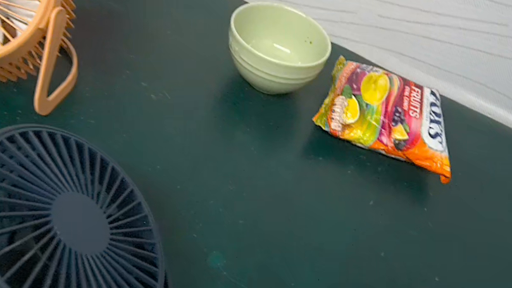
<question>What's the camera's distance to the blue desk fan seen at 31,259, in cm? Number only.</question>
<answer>20.6</answer>
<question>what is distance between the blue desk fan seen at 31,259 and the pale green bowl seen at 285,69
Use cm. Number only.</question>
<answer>31.6</answer>
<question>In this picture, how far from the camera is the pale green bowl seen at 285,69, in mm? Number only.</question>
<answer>451</answer>
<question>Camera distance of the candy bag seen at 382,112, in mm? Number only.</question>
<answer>466</answer>
